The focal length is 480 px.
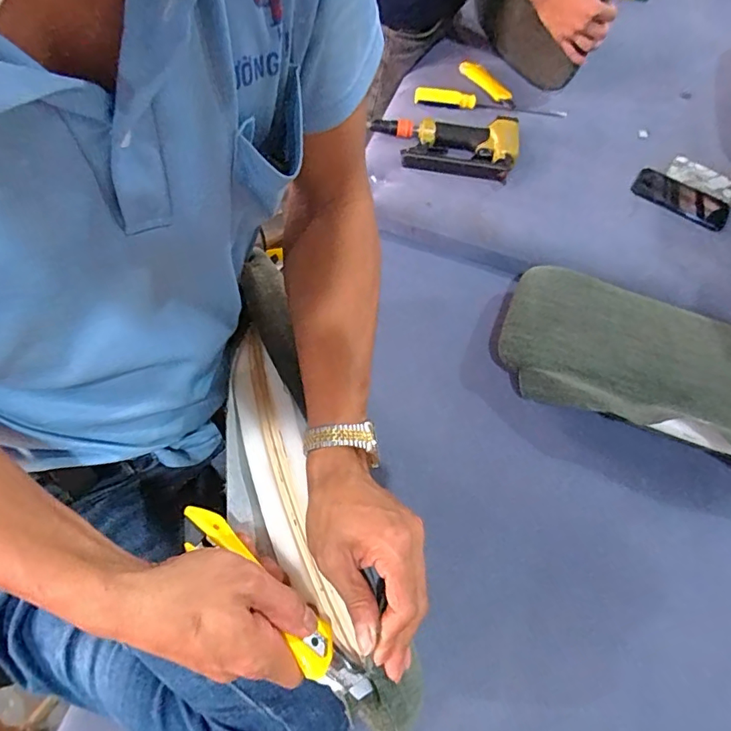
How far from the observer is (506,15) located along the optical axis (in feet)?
3.341

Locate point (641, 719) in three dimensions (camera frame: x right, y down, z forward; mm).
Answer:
(283, 363, 495)

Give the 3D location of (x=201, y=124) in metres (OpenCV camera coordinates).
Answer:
(-0.079, -0.116, 0.233)

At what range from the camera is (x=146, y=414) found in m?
0.388

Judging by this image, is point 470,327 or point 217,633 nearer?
point 217,633

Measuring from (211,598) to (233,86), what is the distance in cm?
27.3

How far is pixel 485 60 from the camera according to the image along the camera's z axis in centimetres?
100.7

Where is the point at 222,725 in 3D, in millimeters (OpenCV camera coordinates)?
(-116, 291, 390)

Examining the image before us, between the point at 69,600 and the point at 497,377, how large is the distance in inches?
22.13

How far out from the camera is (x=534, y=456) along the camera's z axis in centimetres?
62.8

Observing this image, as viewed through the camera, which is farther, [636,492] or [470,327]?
[470,327]

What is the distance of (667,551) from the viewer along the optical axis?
1.921 feet

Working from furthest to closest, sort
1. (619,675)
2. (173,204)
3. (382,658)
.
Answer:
(619,675) > (382,658) > (173,204)

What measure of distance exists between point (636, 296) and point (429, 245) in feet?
1.055

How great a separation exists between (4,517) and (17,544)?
19 mm

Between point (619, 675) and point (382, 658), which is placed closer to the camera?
point (382, 658)

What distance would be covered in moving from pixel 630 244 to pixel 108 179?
0.819 metres

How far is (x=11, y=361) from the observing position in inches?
10.05

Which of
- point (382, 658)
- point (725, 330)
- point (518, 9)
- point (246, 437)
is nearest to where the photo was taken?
point (382, 658)

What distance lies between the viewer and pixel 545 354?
641mm

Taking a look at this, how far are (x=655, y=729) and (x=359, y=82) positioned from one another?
2.149ft

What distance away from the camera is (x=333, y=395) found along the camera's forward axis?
374 millimetres

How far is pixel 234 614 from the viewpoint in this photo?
27.9cm
